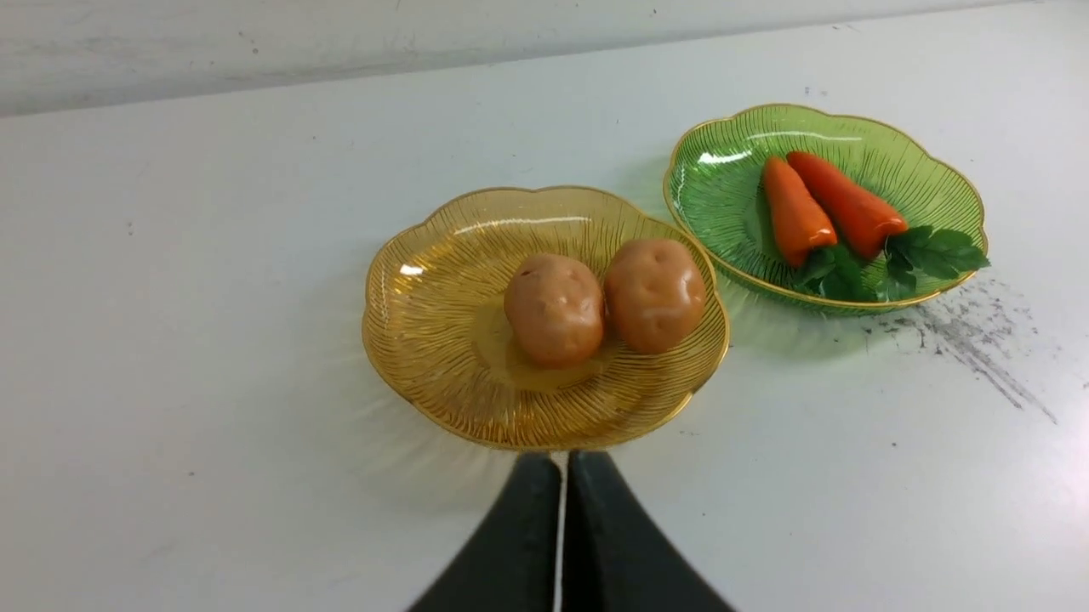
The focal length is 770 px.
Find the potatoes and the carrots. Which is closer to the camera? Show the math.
Potatoes: at (555, 309), depth ≈ 48.0 cm
Carrots: at (795, 213), depth ≈ 59.9 cm
Comparison: 48.0 < 59.9
Answer: potatoes
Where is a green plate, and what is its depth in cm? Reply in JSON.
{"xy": [722, 195], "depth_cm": 65.3}
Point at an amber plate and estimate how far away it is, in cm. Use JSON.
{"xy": [424, 323], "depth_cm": 53.7}
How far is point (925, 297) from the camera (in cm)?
54.7
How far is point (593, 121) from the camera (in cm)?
73.2
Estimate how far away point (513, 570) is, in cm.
8.1
